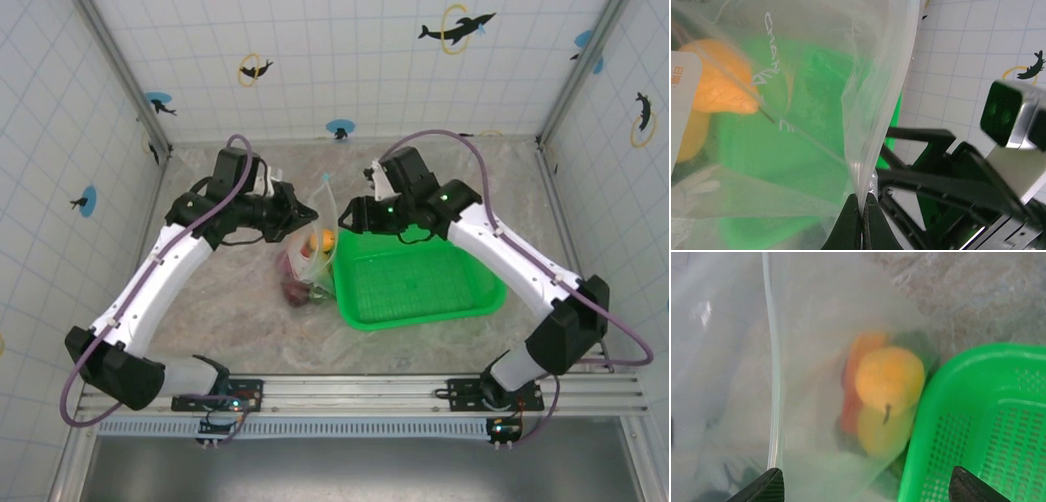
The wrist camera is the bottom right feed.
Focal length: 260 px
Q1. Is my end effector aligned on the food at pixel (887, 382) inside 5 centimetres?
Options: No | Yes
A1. Yes

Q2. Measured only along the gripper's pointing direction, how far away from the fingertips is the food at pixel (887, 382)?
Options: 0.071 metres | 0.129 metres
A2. 0.129 metres

